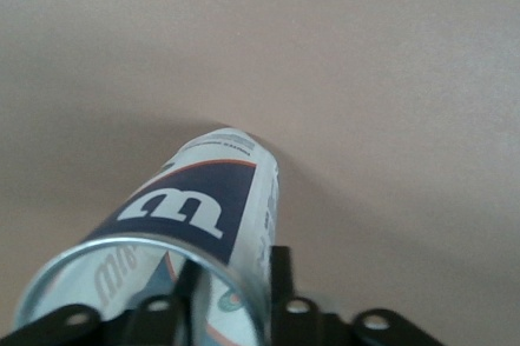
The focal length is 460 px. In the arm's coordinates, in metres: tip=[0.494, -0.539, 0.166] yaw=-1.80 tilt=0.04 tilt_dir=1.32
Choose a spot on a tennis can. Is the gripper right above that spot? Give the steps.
Tennis can: pixel (195, 219)
Spot straight below the gripper: (264, 181)
Offset right in the picture ≈ -0.011 m
Offset up in the picture ≈ 0.032 m (measured in the arm's xy plane; from this camera angle, the point appears below the landing spot)
Picture right, in the arm's axes = (cos(yaw), sin(yaw)) = (cos(-1.80), sin(-1.80)) = (-0.227, -0.974)
Picture up, in the arm's axes = (-sin(yaw), cos(yaw)) = (0.974, -0.227)
Move = offset right · picture right + offset up · picture up = -0.011 · (-0.227, -0.974) + 0.032 · (0.974, -0.227) = (0.034, 0.003) m
New position = tip + move = (0.494, -0.539) + (0.034, 0.003) = (0.528, -0.536) m
Length of the move = √(0.034² + 0.003²) = 0.034 m
Lined up (within 0.02 m)? 0.034 ≥ 0.02, so no
